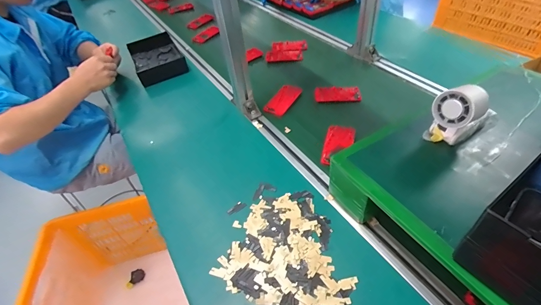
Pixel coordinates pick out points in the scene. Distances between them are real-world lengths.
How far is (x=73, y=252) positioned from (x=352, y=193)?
1116mm

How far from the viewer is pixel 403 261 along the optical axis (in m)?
0.510

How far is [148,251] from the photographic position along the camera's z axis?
50.86 inches

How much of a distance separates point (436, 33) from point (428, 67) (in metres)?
0.367

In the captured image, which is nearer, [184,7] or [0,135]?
[0,135]

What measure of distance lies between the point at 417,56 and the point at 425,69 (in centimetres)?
7.3

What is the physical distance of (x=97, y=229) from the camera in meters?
1.095

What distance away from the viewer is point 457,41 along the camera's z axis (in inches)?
57.58

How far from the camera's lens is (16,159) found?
916 millimetres

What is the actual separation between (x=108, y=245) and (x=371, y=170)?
112.5 centimetres

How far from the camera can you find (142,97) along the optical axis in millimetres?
928

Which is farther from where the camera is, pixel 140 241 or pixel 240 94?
pixel 140 241

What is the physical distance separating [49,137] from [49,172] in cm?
11.5

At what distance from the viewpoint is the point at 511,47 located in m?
1.508

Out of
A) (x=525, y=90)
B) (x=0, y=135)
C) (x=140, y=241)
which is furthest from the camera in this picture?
(x=140, y=241)

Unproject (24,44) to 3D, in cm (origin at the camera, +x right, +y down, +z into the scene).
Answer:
(-74.8, -32.8, 88.2)

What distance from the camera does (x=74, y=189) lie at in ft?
3.404

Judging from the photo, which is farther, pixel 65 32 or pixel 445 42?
pixel 445 42

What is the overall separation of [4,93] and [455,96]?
977 mm

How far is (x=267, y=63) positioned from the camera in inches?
37.52

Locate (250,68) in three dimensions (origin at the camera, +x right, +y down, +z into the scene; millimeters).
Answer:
(-63, -268, 931)

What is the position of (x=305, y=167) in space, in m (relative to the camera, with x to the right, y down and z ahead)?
(0.077, 0.034, 0.639)

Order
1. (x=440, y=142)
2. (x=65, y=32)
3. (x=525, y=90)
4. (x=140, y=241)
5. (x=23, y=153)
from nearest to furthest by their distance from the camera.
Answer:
1. (x=440, y=142)
2. (x=525, y=90)
3. (x=23, y=153)
4. (x=65, y=32)
5. (x=140, y=241)
